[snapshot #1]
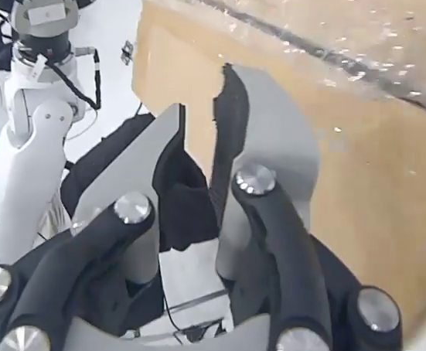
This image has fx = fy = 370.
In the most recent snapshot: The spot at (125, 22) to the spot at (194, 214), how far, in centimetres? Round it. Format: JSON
{"answer_cm": 158}
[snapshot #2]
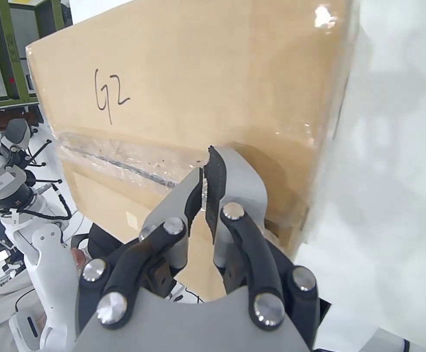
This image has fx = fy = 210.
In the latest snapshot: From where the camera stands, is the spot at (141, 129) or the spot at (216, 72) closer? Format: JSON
{"answer": "spot at (216, 72)"}
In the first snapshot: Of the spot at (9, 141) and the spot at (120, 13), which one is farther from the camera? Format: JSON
{"answer": "spot at (120, 13)"}
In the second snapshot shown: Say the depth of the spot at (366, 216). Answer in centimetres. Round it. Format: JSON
{"answer_cm": 25}
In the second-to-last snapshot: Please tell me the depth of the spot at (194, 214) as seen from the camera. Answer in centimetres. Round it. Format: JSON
{"answer_cm": 88}
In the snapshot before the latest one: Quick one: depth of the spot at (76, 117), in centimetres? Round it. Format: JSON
{"answer_cm": 49}
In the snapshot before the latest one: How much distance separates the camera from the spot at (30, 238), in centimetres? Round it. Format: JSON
{"answer_cm": 54}
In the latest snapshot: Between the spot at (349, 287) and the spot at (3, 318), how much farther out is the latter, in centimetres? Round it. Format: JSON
{"answer_cm": 35}
